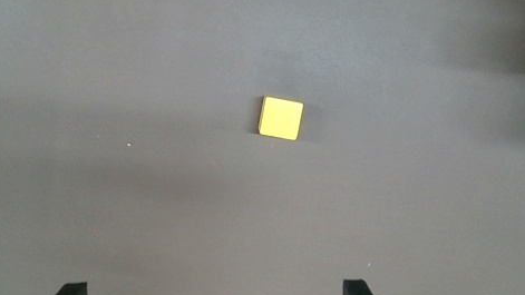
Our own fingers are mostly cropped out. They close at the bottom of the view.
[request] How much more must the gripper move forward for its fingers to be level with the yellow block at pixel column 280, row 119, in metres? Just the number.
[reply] 0.403
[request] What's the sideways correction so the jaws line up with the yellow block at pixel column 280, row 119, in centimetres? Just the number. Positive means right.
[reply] 6.1
